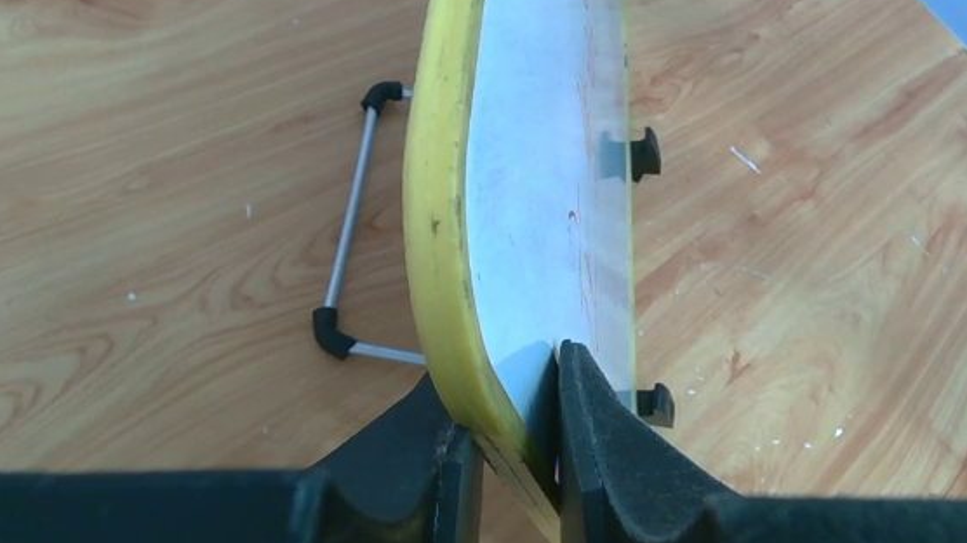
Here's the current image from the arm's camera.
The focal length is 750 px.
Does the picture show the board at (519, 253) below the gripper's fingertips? no
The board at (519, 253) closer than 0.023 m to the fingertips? no
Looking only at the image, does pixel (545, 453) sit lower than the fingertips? yes
